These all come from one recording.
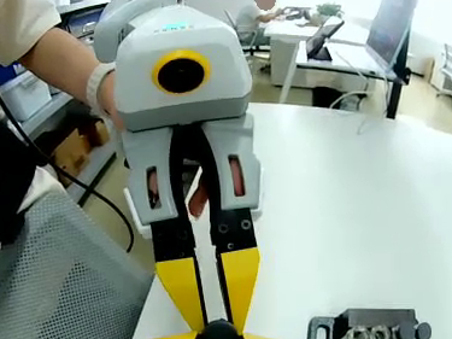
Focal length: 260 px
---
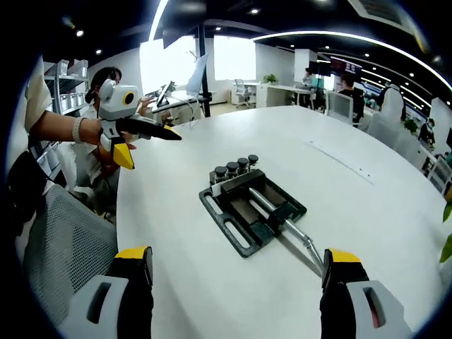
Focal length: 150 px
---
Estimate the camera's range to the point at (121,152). Approximately 6.6 in
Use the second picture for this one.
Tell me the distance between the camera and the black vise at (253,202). Approximately 9.0 in
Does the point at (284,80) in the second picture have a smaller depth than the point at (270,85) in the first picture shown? No
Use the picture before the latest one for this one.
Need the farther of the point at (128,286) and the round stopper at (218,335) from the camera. The point at (128,286)
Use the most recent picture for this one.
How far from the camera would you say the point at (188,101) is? Approximately 25.9 in
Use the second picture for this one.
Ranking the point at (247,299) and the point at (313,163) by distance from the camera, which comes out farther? The point at (313,163)
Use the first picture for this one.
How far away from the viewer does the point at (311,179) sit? Approximately 15.6 in
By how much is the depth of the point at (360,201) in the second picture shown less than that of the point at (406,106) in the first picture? 82.0 in
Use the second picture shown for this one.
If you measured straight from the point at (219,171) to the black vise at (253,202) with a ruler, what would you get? Approximately 2.9 in
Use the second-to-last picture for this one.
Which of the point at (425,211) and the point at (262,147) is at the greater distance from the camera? The point at (262,147)
